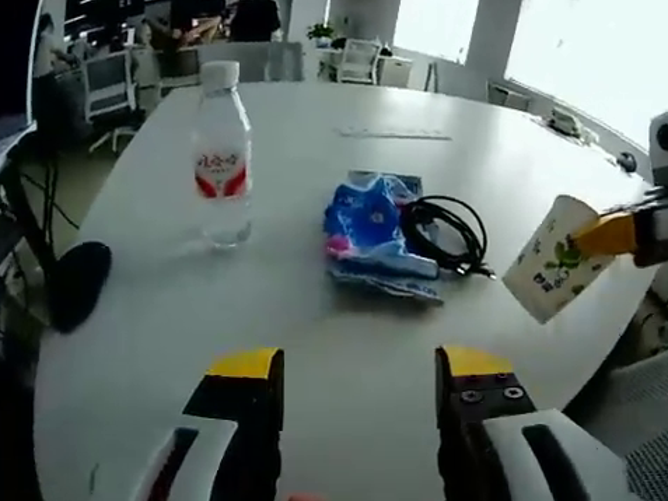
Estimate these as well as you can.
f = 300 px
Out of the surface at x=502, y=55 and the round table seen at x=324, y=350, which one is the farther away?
surface at x=502, y=55
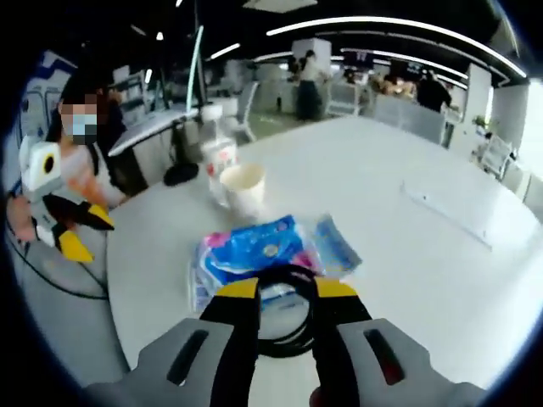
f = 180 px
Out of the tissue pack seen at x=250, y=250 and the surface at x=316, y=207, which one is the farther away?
surface at x=316, y=207
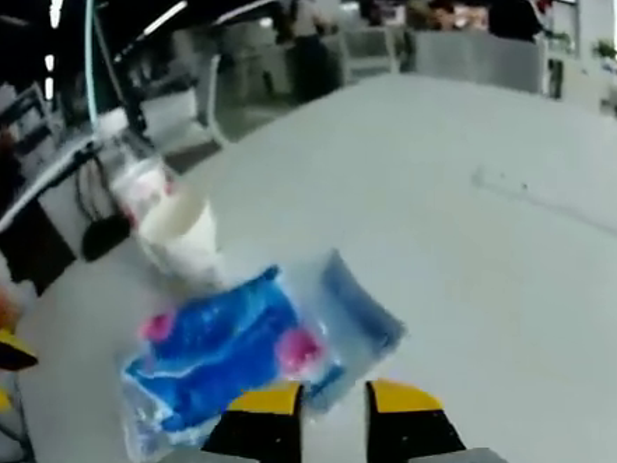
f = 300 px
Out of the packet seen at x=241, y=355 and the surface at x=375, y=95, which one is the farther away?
surface at x=375, y=95
